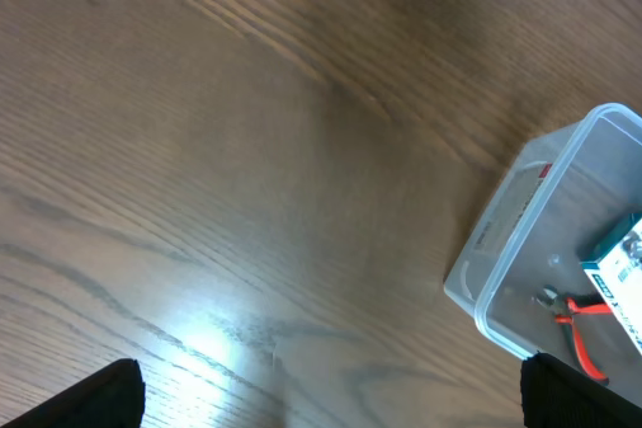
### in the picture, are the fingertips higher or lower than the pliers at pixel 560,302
lower

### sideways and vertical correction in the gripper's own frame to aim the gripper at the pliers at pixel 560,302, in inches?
right: 7.9 in and down: 6.3 in

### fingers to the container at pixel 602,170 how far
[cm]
38.2 cm

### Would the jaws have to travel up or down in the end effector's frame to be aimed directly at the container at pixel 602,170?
down

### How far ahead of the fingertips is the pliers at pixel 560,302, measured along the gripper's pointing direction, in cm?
24.6 cm

